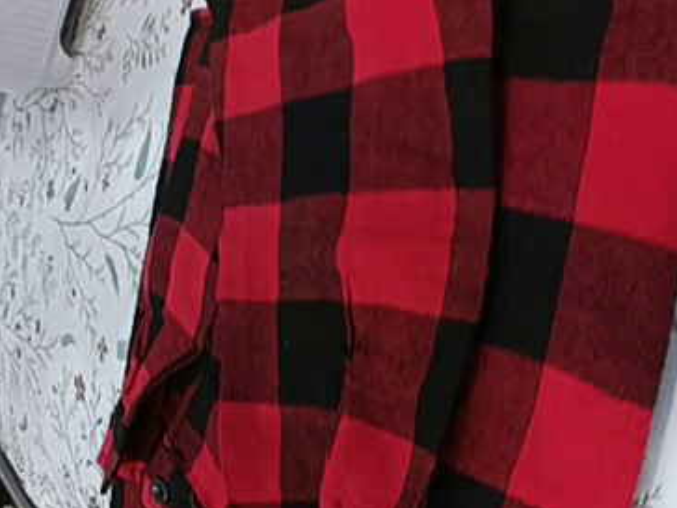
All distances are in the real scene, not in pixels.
How long would a straight line from the spot at 597,503 to the spot at 214,41 be? Answer: Around 9.5in.
The spot at 555,412: less than 2in from camera? Answer yes or no. Answer: No.
Can you tell how far the spot at 597,503 is from the camera? Answer: Around 5.6in.
Which one is less deep in the scene, the spot at 542,233 or the spot at 372,393? Answer: The spot at 542,233.
checking depth order, the spot at 149,15 or the spot at 573,467 nearer the camera? Answer: The spot at 573,467.
